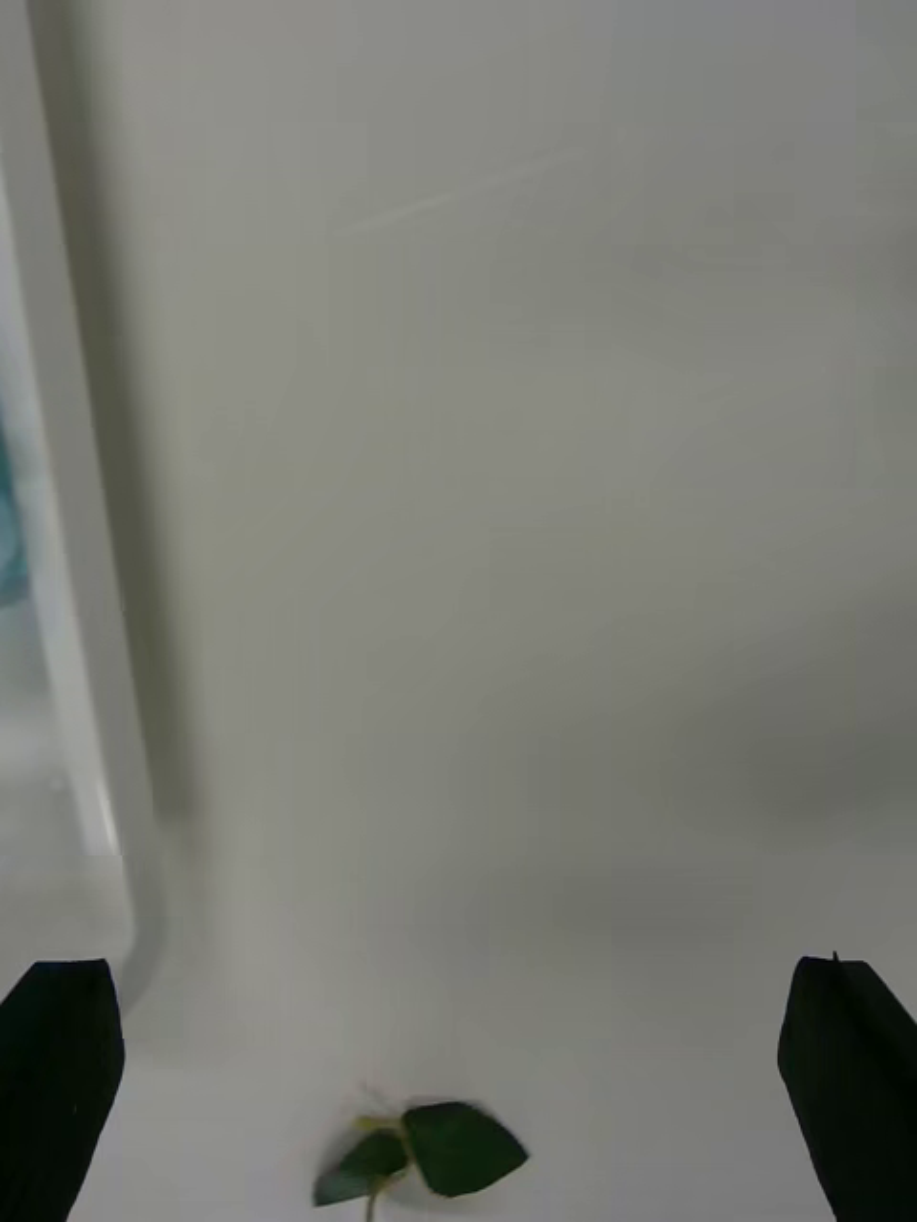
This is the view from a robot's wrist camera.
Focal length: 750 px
### teleop here, will the broad leaf located at (447, 1148) fit between the pads at 0.08 m open?
(A) No
(B) Yes
(B) Yes

